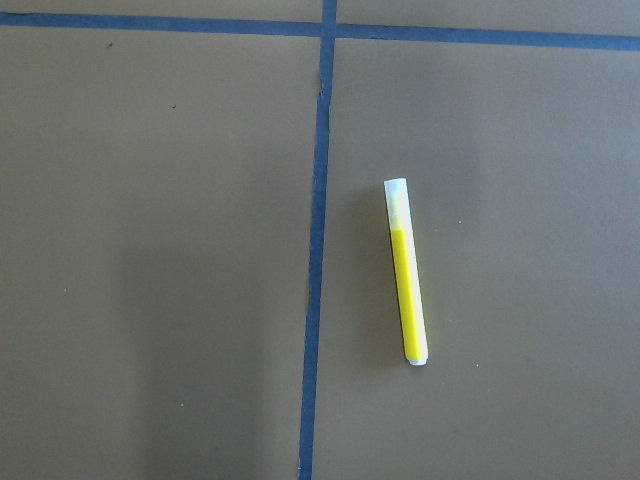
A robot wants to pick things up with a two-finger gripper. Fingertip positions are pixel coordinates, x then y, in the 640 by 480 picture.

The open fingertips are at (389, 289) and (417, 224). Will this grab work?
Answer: No

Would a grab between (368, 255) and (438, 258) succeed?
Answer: Yes

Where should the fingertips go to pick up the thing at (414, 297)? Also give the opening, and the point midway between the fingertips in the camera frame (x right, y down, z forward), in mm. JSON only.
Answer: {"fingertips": [[379, 274], [431, 268]], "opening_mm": 37, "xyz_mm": [61, 24, 335]}

